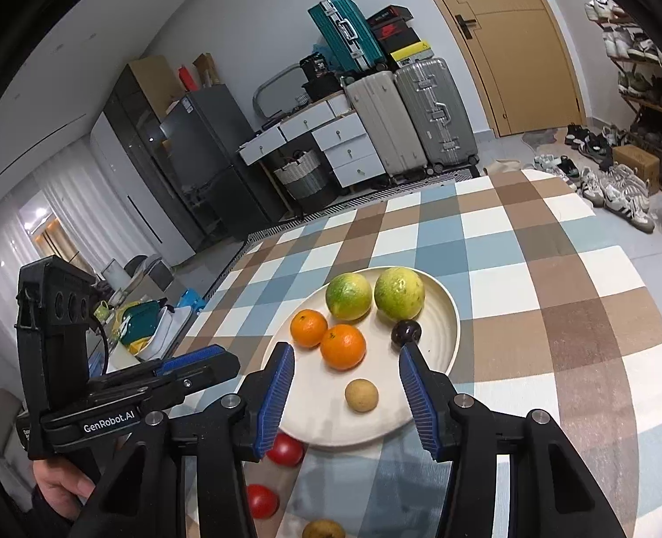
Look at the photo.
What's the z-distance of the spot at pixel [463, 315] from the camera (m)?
About 0.240 metres

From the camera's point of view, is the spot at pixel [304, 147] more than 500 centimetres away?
No

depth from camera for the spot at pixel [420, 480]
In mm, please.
About 142 millimetres

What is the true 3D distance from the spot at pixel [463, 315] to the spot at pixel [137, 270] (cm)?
About 211.3 centimetres

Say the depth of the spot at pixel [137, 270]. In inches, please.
About 64.7 inches

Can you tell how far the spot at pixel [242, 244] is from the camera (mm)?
About 2650 millimetres

